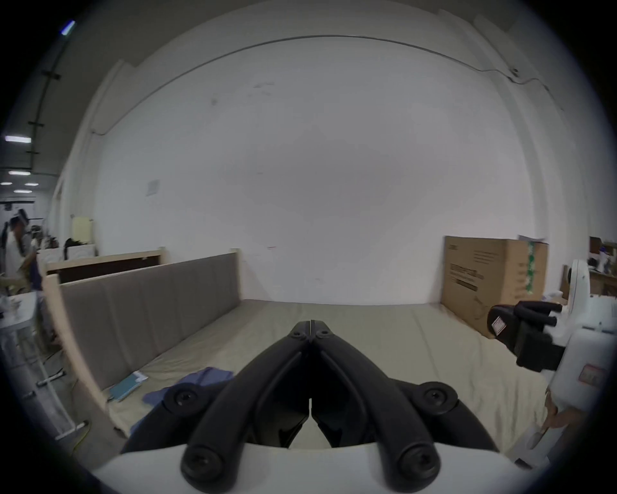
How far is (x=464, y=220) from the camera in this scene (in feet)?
3.508

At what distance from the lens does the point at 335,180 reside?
3.865 ft

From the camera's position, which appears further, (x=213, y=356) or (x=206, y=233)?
(x=206, y=233)

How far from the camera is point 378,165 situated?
1.133m

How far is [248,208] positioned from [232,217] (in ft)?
0.481

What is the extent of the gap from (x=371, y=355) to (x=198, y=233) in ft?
4.802

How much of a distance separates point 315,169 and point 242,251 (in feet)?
2.575

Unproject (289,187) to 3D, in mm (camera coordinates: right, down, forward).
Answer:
(-137, -415, 1219)

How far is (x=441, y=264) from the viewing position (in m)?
1.122

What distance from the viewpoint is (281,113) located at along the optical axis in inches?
46.43

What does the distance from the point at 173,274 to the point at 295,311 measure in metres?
0.736

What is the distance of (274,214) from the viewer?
1.246 m

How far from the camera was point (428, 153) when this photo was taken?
42.19 inches

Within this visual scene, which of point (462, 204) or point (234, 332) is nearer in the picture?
point (234, 332)

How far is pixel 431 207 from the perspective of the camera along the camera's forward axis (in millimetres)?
1106

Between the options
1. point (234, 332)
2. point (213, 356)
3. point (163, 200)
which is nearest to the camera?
point (213, 356)

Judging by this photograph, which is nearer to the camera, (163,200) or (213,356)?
(213,356)

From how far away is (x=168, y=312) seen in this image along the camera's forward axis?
59.3cm

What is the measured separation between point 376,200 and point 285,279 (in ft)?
2.713

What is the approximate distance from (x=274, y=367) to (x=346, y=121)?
58.53 inches

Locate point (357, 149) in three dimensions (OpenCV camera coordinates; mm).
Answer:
(341, -697, 1142)

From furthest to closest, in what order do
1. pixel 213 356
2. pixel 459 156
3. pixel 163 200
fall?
pixel 163 200 → pixel 459 156 → pixel 213 356

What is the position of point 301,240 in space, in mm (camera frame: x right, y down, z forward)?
(-47, -49, 1236)
